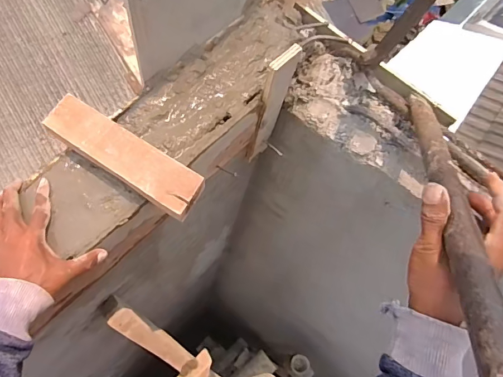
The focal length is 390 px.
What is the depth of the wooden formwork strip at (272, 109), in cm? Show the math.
Edges: (294, 43), (248, 159)
Physical size: about 21.2 cm
Apparent size = sqrt((294 - 248)^2 + (159 - 43)^2) = 125 px
Depth = focal length * physical size / apparent size = 390 * 21.2 / 125 = 66.1 cm
